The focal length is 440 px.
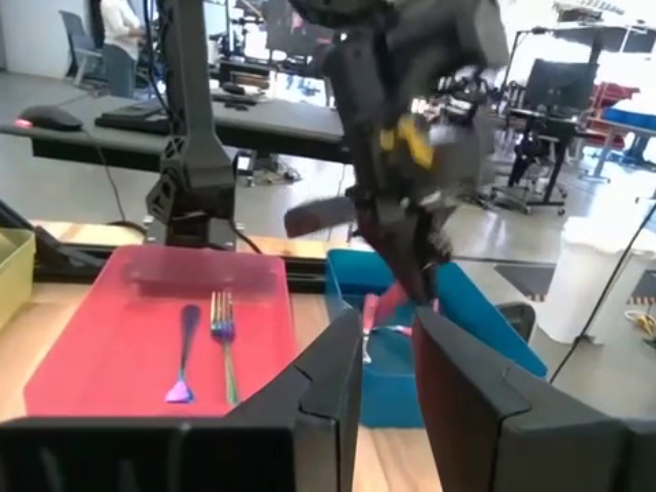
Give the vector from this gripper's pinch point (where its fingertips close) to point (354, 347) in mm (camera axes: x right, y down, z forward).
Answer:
(-11, 0, -28)

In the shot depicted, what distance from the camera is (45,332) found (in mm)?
454

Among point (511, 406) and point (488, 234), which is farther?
point (488, 234)

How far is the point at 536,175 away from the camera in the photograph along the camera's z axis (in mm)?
4482

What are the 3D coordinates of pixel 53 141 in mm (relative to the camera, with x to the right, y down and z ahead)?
(-557, -213, 923)

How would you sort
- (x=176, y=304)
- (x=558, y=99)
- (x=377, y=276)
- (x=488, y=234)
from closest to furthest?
(x=176, y=304)
(x=377, y=276)
(x=488, y=234)
(x=558, y=99)

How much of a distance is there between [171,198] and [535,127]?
4.430 m

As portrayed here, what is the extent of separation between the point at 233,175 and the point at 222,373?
237mm

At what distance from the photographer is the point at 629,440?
0.036 metres

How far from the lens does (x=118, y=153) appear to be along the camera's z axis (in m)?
0.928

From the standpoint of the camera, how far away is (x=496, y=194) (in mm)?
4469

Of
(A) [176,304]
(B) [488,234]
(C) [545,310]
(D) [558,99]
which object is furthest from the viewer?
(D) [558,99]

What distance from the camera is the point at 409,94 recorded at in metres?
0.306

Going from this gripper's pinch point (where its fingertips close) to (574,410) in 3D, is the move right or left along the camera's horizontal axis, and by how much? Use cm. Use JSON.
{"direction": "right", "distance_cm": 1.8}

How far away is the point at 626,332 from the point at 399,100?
2.688 meters

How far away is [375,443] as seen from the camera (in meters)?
0.383

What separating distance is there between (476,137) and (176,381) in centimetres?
33.4

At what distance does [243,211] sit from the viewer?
3.131m

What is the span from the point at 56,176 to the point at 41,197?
41.5 centimetres

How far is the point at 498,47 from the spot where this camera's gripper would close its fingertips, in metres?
0.249

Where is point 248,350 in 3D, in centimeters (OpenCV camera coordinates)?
(-8.4, 11.1, 47.1)

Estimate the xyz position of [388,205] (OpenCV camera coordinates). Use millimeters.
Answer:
(44, -29, 316)

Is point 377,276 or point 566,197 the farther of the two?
point 566,197

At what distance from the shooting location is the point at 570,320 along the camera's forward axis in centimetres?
216.8

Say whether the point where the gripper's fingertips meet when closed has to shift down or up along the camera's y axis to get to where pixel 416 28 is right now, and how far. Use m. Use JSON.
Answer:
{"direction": "up", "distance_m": 0.160}

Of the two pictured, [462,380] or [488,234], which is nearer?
[462,380]

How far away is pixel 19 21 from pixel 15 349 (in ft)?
19.378
